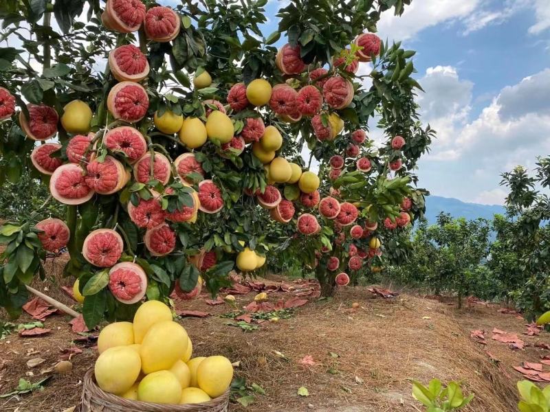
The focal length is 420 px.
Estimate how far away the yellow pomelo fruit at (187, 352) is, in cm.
170.2
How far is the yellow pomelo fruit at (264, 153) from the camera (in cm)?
220.1
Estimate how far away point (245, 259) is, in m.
2.223
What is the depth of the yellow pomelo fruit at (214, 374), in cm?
154.5
